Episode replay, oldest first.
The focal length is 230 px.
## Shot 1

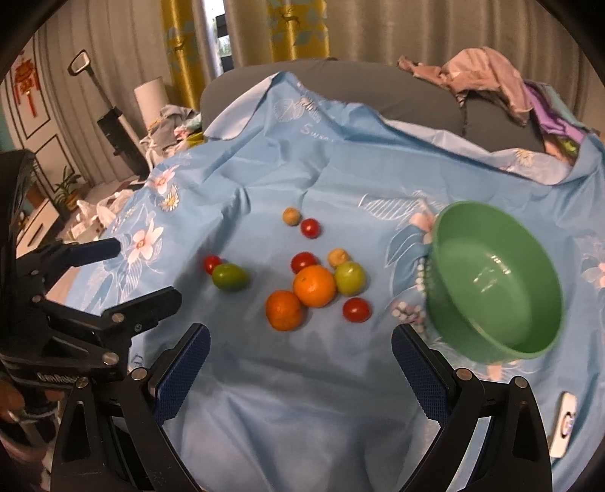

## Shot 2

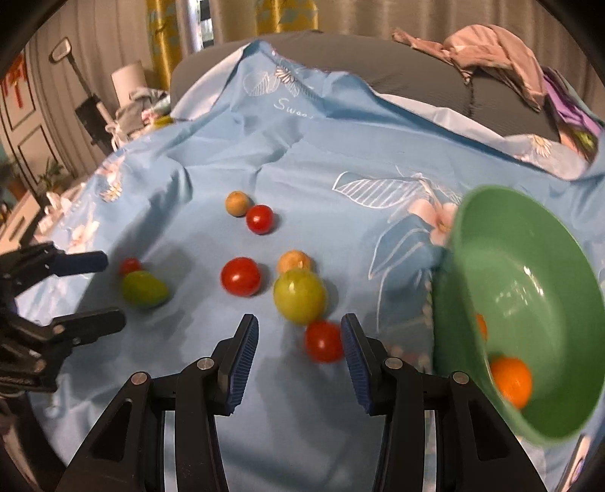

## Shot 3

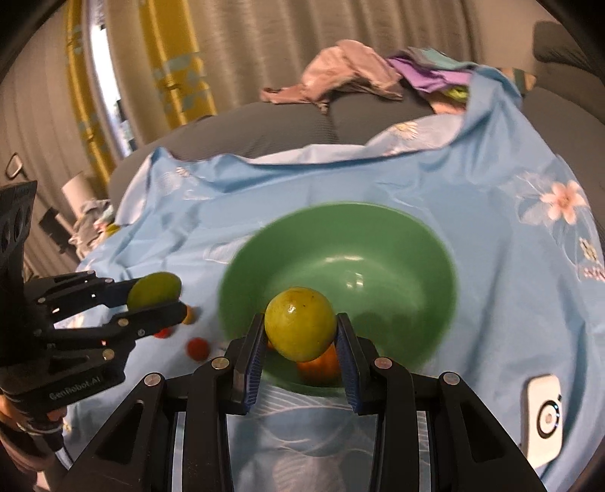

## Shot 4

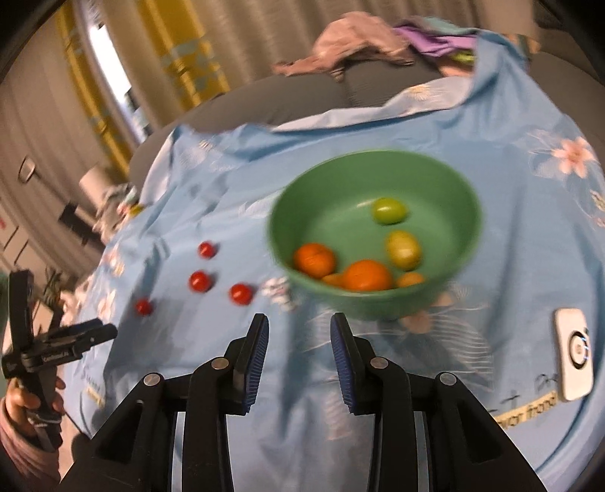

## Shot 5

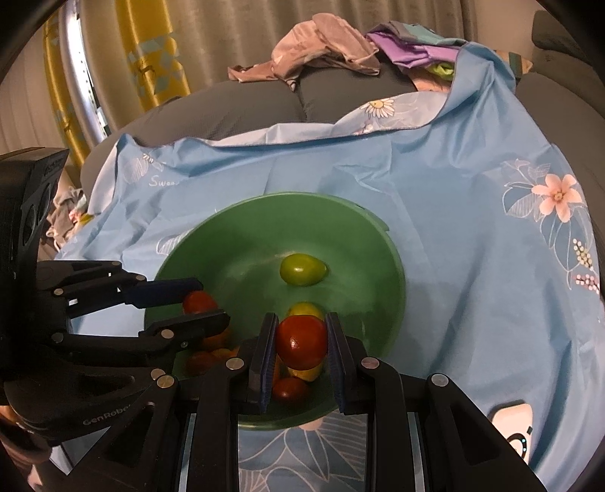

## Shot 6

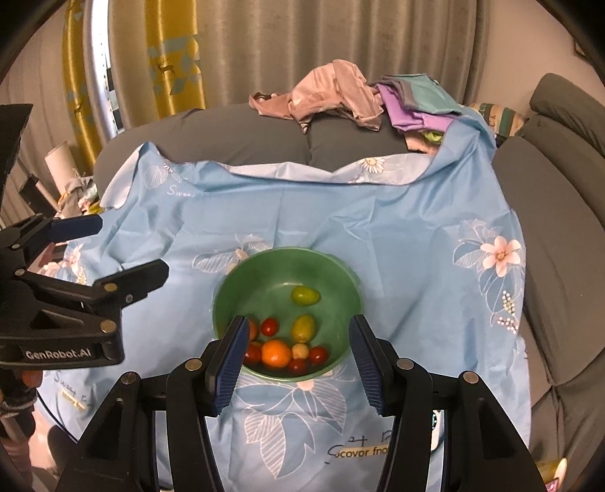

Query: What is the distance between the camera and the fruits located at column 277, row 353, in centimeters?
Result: 29.9 cm
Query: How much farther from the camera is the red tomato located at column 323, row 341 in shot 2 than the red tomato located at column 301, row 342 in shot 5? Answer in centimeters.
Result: 3.6 cm
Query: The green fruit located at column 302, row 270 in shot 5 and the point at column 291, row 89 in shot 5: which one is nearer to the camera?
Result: The green fruit located at column 302, row 270 in shot 5
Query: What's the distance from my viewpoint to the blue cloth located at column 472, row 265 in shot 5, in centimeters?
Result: 22.0 cm
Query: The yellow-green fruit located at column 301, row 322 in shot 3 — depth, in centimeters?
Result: 9.7 cm
